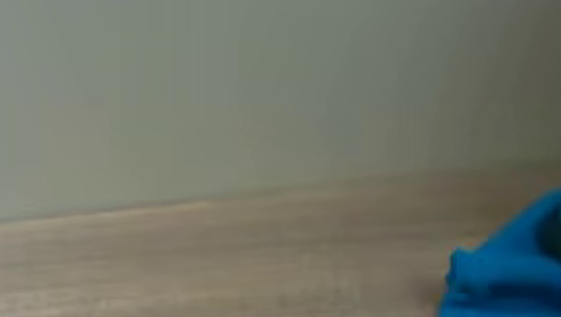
1. Now determine: pixel (264, 97) or pixel (357, 304), which is farther from the camera?
A: pixel (357, 304)
B: pixel (264, 97)
B
2. Work out how far pixel (20, 58) is from the camera's viewpoint.
A: 11 in
B: 22 in
B
3. What's the as-the-crow-flies distance from pixel (199, 48) to pixel (357, 304)?
A: 10 in
B: 26 in
C: 41 in
D: 16 in
A
